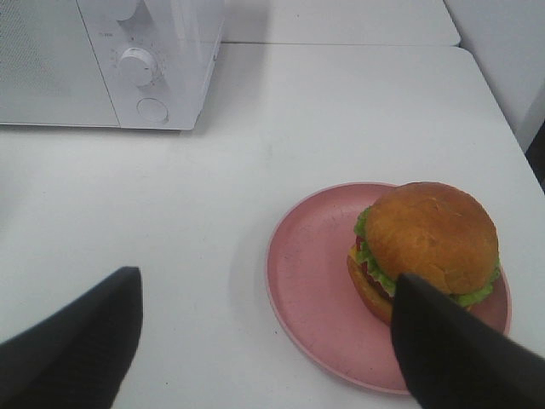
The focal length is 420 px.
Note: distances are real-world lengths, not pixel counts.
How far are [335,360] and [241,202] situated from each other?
0.201 metres

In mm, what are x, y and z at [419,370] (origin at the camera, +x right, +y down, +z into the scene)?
(39, 48, 113)

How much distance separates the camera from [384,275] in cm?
31.4

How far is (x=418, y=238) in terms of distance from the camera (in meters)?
0.296

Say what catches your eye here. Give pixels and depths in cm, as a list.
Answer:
- burger (430, 239): 29.5 cm
- pink plate (311, 290): 36.9 cm
- microwave (111, 60): 46.1 cm

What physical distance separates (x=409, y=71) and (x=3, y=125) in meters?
0.559

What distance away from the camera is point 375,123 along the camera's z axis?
1.786 feet

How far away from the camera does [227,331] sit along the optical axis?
37.0 centimetres

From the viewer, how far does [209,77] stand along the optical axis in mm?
587

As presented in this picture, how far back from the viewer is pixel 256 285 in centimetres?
39.7

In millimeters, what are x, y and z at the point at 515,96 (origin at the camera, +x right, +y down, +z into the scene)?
(329, -123, 583)

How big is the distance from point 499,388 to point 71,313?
0.279ft

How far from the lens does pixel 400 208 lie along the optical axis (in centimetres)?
31.3

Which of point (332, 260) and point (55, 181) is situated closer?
point (332, 260)

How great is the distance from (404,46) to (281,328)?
0.492 metres

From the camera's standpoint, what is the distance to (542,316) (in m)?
0.360

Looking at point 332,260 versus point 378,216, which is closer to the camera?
point 378,216
